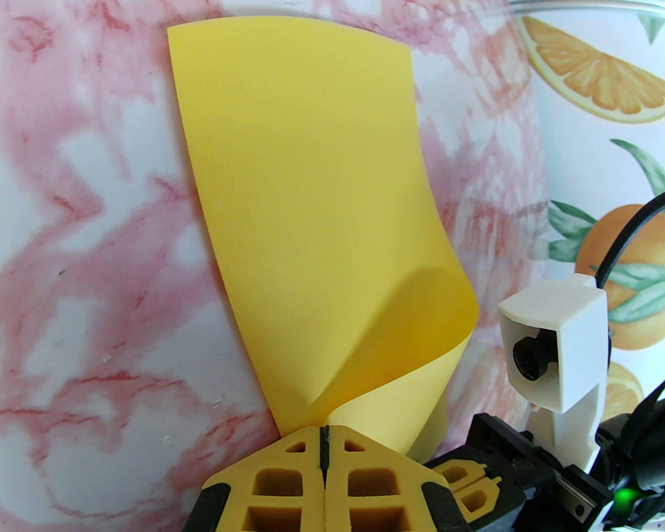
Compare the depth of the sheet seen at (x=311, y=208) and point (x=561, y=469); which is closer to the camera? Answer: When the sheet seen at (x=311, y=208) and point (x=561, y=469) are compared by distance to the camera, the closer is the sheet seen at (x=311, y=208).
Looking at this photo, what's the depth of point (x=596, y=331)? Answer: Relative to the camera, point (x=596, y=331) sits at a depth of 9.5 centimeters.
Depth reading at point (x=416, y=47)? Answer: Looking through the camera, point (x=416, y=47) is about 12.7 centimeters away.
